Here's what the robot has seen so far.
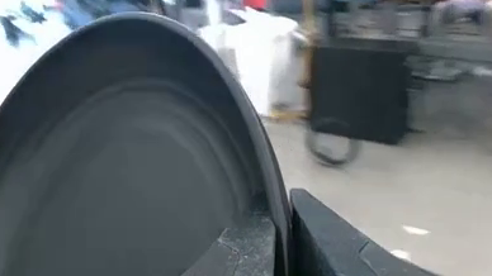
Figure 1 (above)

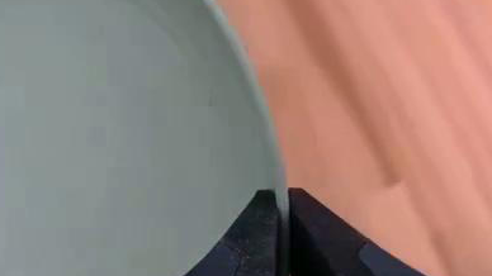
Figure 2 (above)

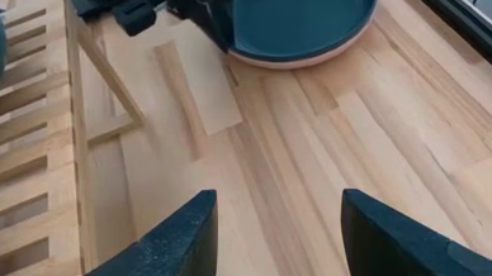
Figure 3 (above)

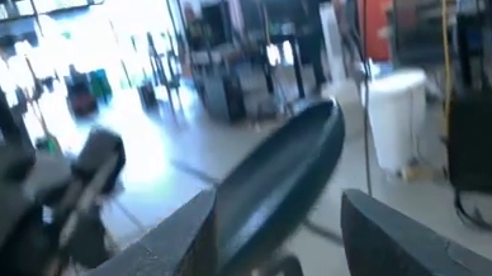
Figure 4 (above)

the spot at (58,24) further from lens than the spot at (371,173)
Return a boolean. true
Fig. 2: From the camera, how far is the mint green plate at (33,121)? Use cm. 14
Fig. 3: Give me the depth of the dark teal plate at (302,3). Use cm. 51
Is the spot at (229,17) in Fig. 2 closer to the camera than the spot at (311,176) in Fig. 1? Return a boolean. true
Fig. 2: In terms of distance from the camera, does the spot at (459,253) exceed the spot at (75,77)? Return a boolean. true
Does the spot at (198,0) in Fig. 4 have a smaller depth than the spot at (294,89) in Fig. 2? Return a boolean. false
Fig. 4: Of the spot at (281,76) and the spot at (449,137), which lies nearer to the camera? spot at (449,137)
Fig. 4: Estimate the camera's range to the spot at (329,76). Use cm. 465
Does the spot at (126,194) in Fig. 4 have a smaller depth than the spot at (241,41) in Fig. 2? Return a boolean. false
